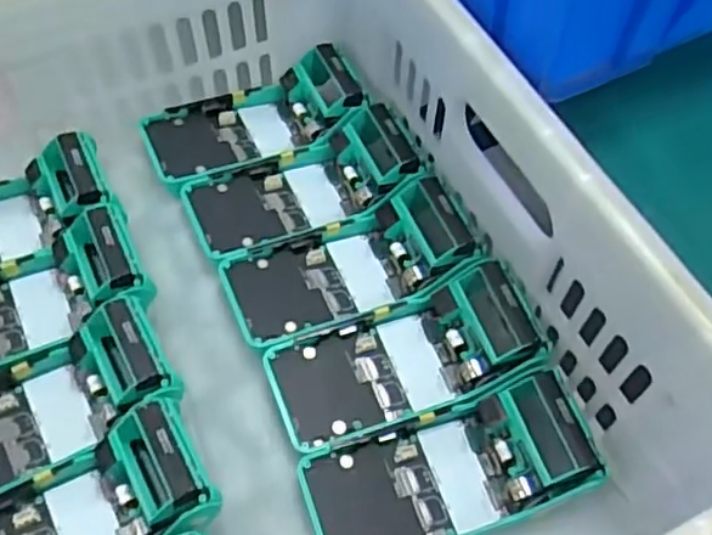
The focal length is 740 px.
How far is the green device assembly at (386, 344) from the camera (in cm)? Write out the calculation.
Edge pixels: (279, 413), (529, 309)
Actual size ≈ 17.0 cm
Size in the image = √((529 - 279)² + (413 - 309)²) = 271 px
Depth = focal length × actual size / size in the image = 740 × 17.0 / 271 = 46.4 cm
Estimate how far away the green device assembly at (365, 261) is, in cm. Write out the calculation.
Edge pixels: (237, 316), (462, 214)
Actual size ≈ 16.8 cm
Size in the image = √((462 - 237)² + (316 - 214)²) = 247 px
Depth = focal length × actual size / size in the image = 740 × 16.8 / 247 = 50.3 cm
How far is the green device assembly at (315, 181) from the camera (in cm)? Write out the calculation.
Edge pixels: (197, 236), (410, 143)
Actual size ≈ 16.8 cm
Size in the image = √((410 - 197)² + (236 - 143)²) = 232 px
Depth = focal length × actual size / size in the image = 740 × 16.8 / 232 = 53.6 cm
